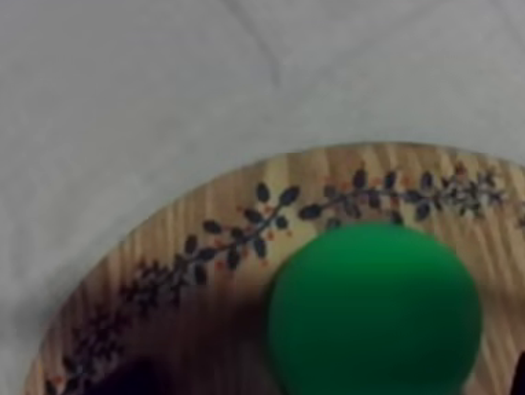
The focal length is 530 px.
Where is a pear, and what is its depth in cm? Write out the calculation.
Position in the image: (371, 337)
Edges: (280, 381), (474, 285)
Size in pixels = sqrt((474 - 280)^2 + (381 - 285)^2) = 216 px
Real size ≈ 7.3 cm
Distance from the camera = focal length * real size / size in pixels = 530 * 7.3 / 216 = 17.9 cm
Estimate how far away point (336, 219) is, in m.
0.22
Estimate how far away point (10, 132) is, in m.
0.26
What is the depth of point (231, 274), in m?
0.22
